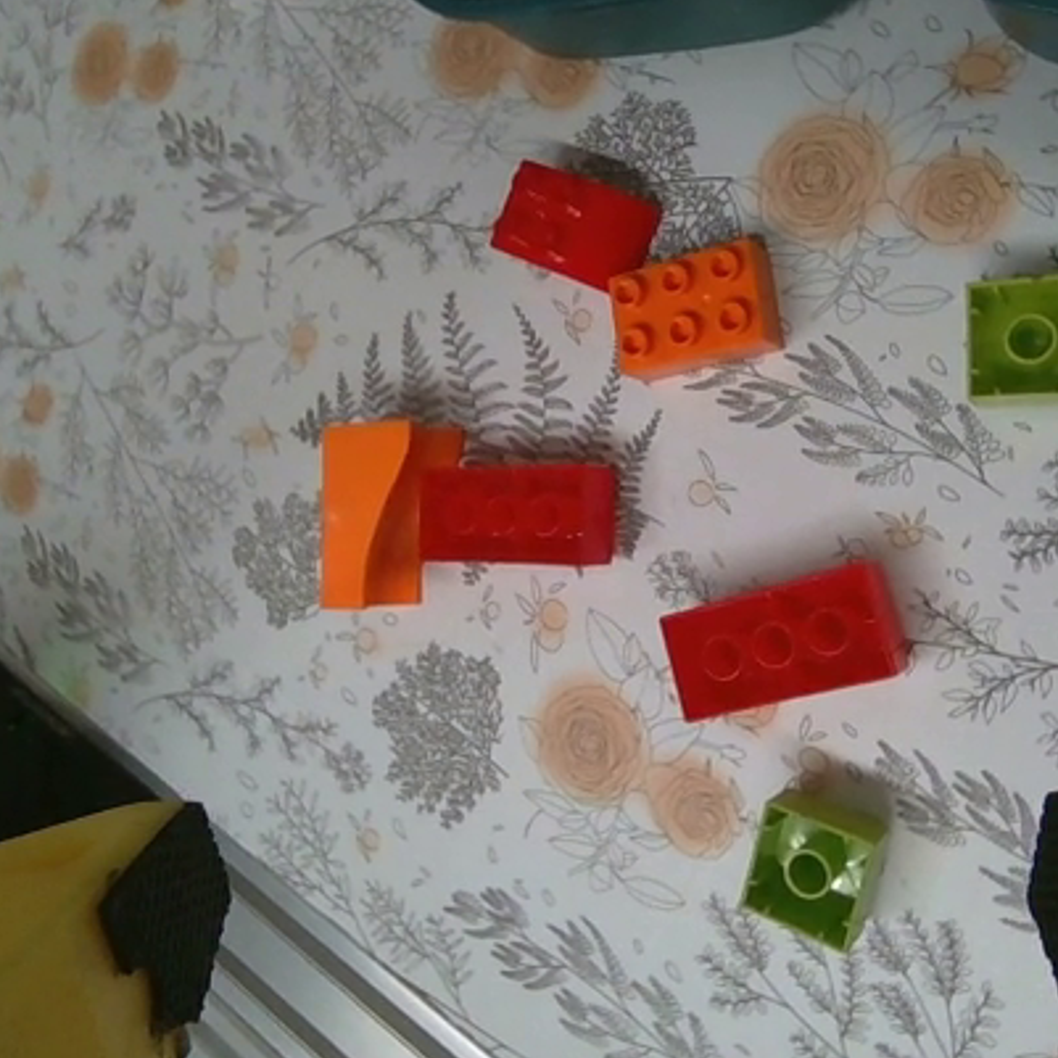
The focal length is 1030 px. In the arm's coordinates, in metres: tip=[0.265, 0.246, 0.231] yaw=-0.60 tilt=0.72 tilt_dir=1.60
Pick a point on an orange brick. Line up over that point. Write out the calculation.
Orange brick: at (695, 307)
Where the gripper would land: (982, 665)
Gap right in the image ≈ -0.074 m
Gap up in the image ≈ 0.106 m
Image right, in the arm's axes = (cos(yaw), sin(yaw)) = (cos(-0.60), sin(-0.60)) = (0.825, -0.565)
Image up, in the arm's axes = (-sin(yaw), cos(yaw)) = (0.565, 0.825)
Move = gap right × image right + gap up × image up = -0.074 × (0.825, -0.565) + 0.106 × (0.565, 0.825) = (-0.001, 0.129) m
Target = tip + move = (0.265, 0.246) + (-0.001, 0.129) = (0.264, 0.375) m
Distance to move = √((-0.001)² + 0.129²) = 0.129 m
Lined up before the move (within 0.02 m)? 0.129 ≥ 0.02, so no
